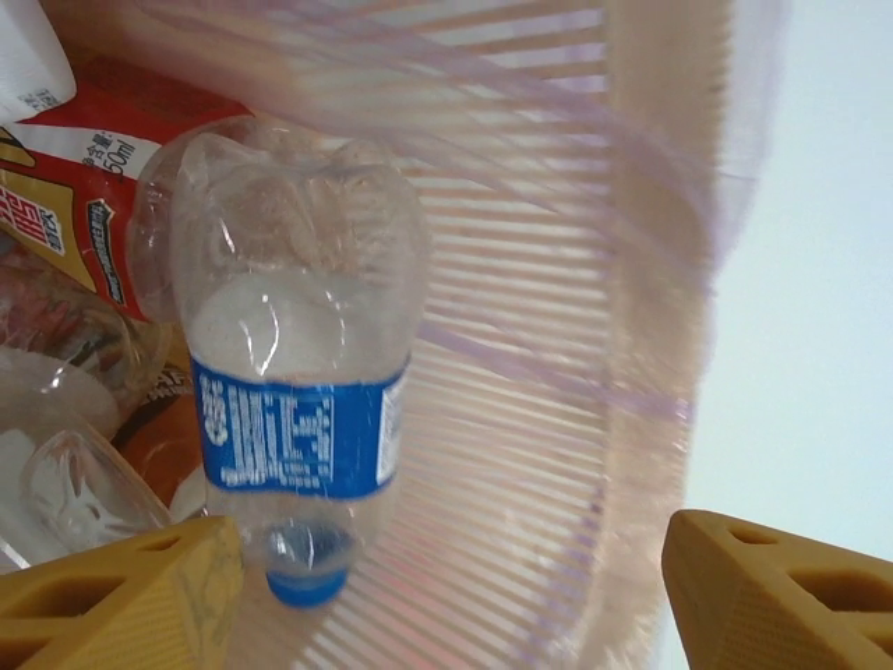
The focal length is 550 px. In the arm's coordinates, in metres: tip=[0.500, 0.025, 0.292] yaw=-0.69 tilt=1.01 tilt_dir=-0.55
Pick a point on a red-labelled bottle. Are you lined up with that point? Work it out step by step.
Red-labelled bottle: at (84, 140)
Where the gripper would land if it went straight down: (194, 433)
Gap right in the picture ≈ 0.004 m
Gap up in the picture ≈ 0.068 m
Picture right, in the arm's axes = (cos(yaw), sin(yaw)) = (cos(-0.69), sin(-0.69)) = (0.771, -0.637)
Picture up, in the arm's axes = (-sin(yaw), cos(yaw)) = (0.637, 0.771)
Move = gap right · picture right + gap up · picture up = 0.004 · (0.771, -0.637) + 0.068 · (0.637, 0.771) = (0.046, 0.050) m
New position = tip + move = (0.500, 0.025) + (0.046, 0.050) = (0.546, 0.075) m
Length of the move = √(0.046² + 0.050²) = 0.068 m
Lined up (within 0.02 m)? 0.068 ≥ 0.02, so no
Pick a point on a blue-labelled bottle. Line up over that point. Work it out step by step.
Blue-labelled bottle: at (300, 440)
Where the gripper would land if it went straight down: (194, 433)
Gap right in the picture ≈ 0.015 m
Gap up in the picture ≈ -0.004 m
Picture right, in the arm's axes = (cos(yaw), sin(yaw)) = (cos(-0.69), sin(-0.69)) = (0.771, -0.637)
Picture up, in the arm's axes = (-sin(yaw), cos(yaw)) = (0.637, 0.771)
Move = gap right · picture right + gap up · picture up = 0.015 · (0.771, -0.637) + (-0.004) · (0.637, 0.771) = (0.009, -0.013) m
New position = tip + move = (0.500, 0.025) + (0.009, -0.013) = (0.509, 0.012) m
Length of the move = √(0.009² + (-0.013)²) = 0.016 m
Lined up before moving (within 0.02 m)? 0.016 < 0.02, so yes
